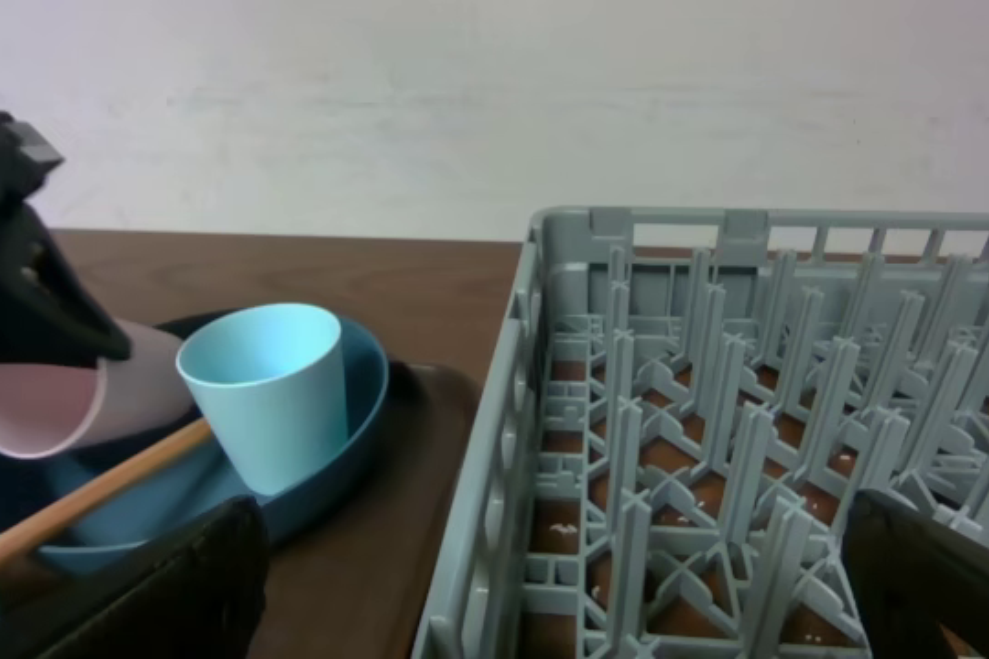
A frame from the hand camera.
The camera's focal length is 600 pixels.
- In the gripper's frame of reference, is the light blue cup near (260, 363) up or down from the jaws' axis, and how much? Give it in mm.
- down 76mm
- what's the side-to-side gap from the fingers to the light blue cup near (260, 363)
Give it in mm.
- left 150mm
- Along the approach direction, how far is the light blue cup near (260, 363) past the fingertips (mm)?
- 203mm
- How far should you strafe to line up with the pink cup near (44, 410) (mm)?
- left 232mm
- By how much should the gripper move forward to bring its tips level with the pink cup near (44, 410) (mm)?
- 158mm
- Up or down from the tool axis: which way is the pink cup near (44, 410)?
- down
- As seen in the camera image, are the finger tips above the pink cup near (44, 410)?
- no
